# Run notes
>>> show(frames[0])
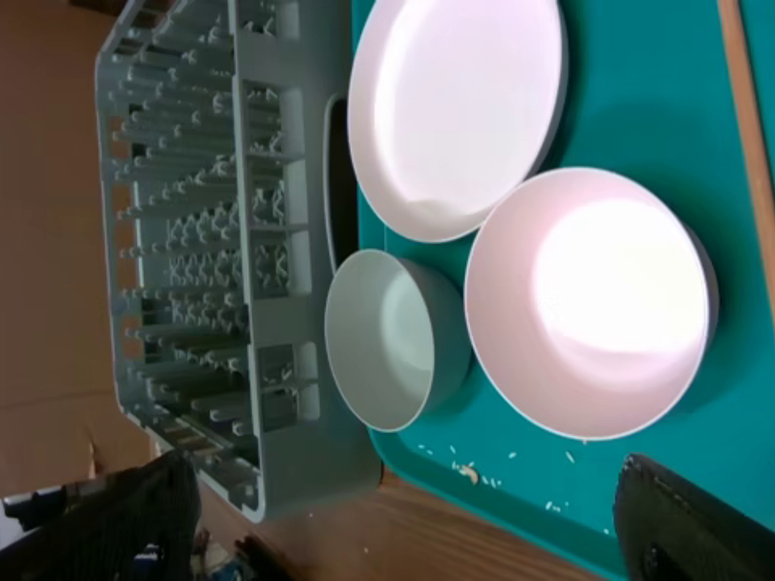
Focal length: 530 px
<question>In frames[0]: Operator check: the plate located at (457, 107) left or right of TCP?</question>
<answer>Right.</answer>
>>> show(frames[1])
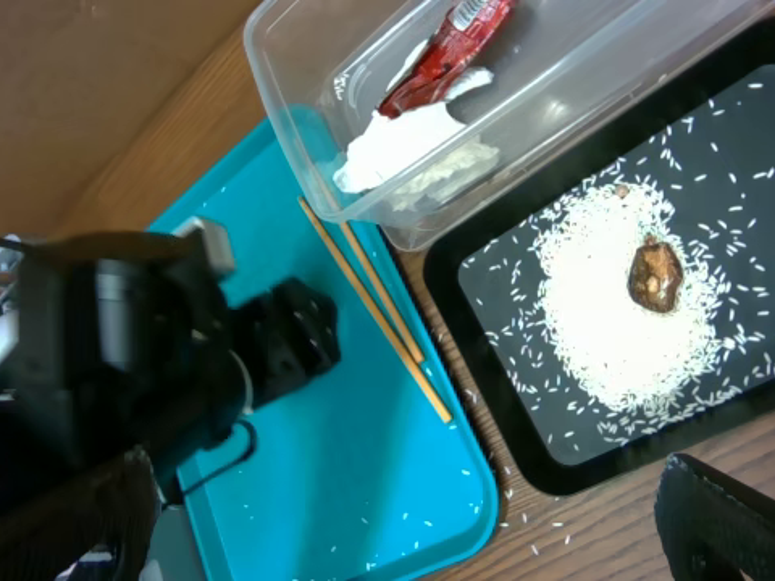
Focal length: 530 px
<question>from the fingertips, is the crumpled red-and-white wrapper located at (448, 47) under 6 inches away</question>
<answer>No.</answer>
